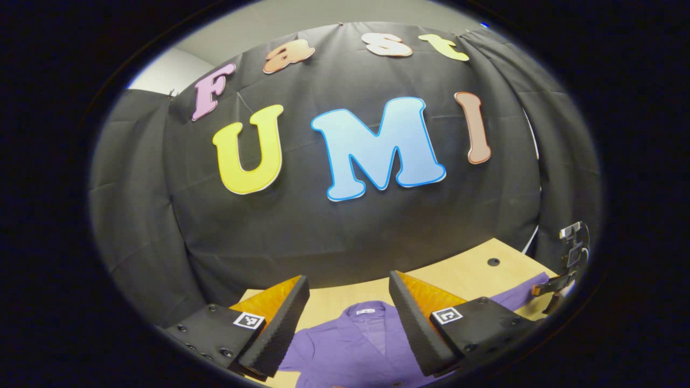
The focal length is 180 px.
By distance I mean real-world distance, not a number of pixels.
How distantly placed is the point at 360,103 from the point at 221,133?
2.046 feet

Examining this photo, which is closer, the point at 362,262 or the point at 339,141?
the point at 339,141

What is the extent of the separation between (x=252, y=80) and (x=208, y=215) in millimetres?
777

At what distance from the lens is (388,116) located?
51.4 cm

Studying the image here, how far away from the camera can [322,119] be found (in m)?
0.55

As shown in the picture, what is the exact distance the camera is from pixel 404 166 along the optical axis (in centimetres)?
53.4

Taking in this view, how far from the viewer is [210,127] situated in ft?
1.94

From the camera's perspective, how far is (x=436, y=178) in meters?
0.53

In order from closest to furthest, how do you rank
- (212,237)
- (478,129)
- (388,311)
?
(388,311) < (478,129) < (212,237)

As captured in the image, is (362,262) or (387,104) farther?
(362,262)

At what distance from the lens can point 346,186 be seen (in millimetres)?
570

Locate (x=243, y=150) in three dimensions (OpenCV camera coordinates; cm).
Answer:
(-41.4, -22.4, 60.2)

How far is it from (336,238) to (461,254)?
1.874ft

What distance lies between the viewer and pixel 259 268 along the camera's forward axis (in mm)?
654

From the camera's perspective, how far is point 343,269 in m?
0.62

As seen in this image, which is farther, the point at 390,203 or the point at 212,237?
the point at 212,237

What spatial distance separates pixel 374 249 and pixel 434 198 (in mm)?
305

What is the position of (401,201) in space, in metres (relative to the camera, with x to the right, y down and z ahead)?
(0.195, 0.014, 0.565)

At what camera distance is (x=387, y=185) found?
55.6 cm

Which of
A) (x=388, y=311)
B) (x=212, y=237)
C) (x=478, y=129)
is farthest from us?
(x=212, y=237)

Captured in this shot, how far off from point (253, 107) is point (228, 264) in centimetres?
86.3

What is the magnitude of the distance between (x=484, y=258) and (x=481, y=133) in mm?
589

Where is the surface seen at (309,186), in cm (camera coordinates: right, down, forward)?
(-12.2, -4.6, 59.1)
